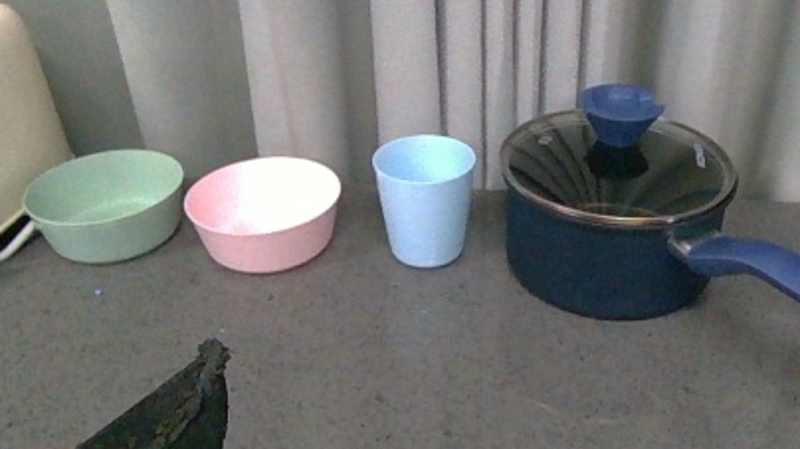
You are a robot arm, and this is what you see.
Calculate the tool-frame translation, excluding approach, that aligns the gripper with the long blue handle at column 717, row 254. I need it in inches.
The sideways and vertical offset from the gripper's axis to the long blue handle at column 717, row 254 is 5 inches to the right and 8 inches down.
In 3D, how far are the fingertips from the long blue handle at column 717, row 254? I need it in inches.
The Euclidean distance from the gripper fingertips to the long blue handle is 16 inches.
